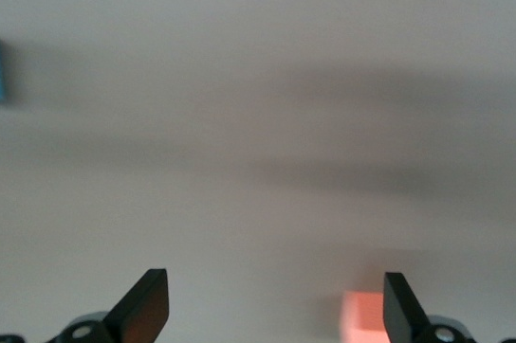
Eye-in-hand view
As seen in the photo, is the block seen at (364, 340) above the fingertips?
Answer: No.
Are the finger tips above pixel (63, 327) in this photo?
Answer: Yes.
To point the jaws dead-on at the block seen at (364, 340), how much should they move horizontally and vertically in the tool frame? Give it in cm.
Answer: You'd move 7.9 cm right and 17.7 cm down.
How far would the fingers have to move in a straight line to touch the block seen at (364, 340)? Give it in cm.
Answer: Around 28.7 cm, I'd say.
